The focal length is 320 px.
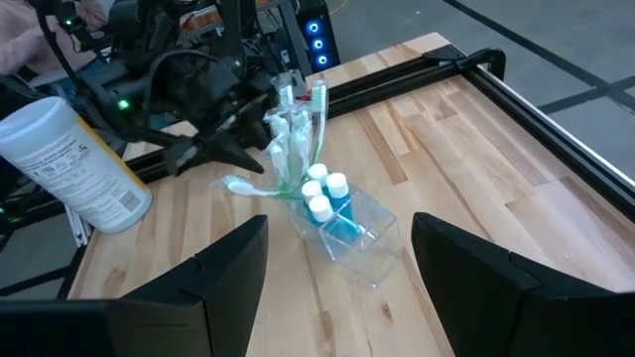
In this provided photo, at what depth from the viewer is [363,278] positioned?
379 mm

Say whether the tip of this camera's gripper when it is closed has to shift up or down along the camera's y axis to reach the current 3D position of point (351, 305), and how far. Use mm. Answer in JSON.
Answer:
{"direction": "down", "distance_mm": 126}

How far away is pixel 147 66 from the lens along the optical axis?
0.37 meters

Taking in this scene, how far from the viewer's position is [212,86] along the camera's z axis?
37.3cm

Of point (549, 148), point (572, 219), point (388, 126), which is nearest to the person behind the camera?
point (572, 219)

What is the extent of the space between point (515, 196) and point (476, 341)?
377mm

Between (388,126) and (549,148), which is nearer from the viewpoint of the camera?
(549,148)

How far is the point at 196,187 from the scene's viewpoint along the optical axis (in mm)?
577

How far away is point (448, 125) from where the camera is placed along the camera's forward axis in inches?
20.13

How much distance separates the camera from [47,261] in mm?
1817

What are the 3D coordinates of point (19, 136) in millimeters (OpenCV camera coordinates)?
(-380, -51, 411)

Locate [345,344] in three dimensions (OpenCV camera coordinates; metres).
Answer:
(0.032, 0.175, 0.335)

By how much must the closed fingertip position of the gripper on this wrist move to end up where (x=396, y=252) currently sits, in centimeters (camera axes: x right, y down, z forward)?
(8.7, 7.3, 27.9)

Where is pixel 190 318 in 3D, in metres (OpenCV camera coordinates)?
(-0.022, 0.025, 0.055)

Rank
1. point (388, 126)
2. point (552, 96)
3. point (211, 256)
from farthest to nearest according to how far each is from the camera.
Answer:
1. point (552, 96)
2. point (388, 126)
3. point (211, 256)

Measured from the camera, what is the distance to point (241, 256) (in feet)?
0.26

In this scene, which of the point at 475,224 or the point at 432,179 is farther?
the point at 432,179

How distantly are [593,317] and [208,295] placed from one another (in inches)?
2.53

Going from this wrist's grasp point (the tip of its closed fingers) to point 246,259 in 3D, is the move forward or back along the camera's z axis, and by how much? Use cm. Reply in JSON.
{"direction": "back", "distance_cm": 2.6}

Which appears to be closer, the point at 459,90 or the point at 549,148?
the point at 549,148

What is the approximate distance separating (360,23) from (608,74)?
5.984 ft

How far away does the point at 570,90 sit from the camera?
161.4cm

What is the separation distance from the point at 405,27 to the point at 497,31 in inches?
26.76

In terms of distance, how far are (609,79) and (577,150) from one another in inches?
67.10

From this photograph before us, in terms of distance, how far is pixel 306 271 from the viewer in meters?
0.41

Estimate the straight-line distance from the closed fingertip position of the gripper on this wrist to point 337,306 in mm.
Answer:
286

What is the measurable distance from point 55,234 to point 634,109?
314.2 cm
